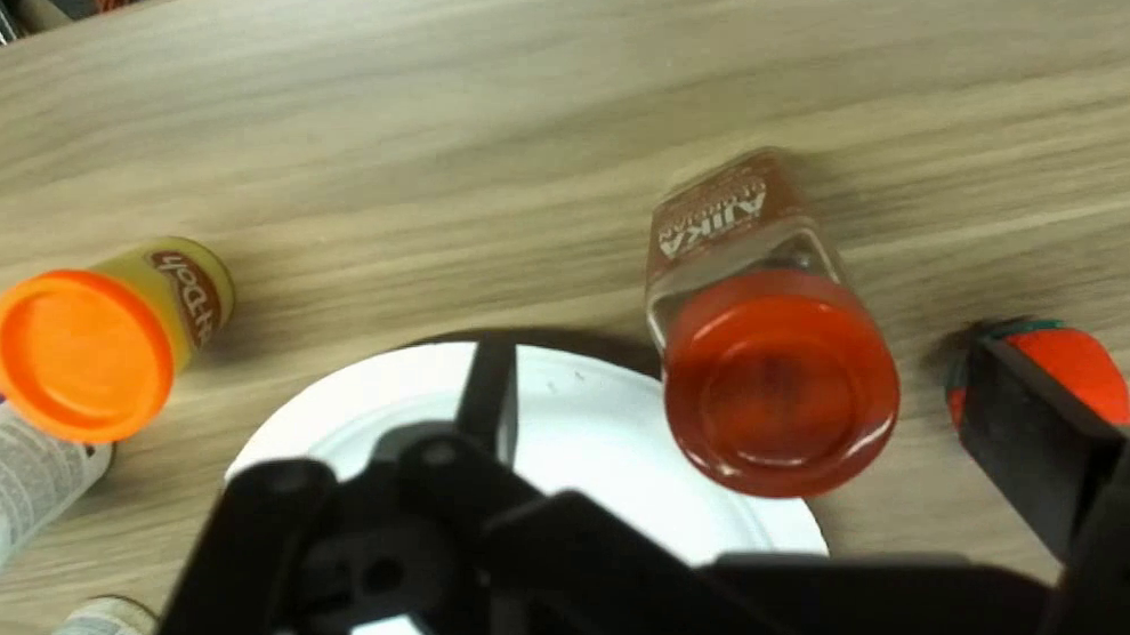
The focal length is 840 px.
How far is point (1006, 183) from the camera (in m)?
0.24
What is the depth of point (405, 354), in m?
0.26
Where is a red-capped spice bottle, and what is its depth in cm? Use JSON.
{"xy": [777, 359], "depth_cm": 15.2}
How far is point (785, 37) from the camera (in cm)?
23.5
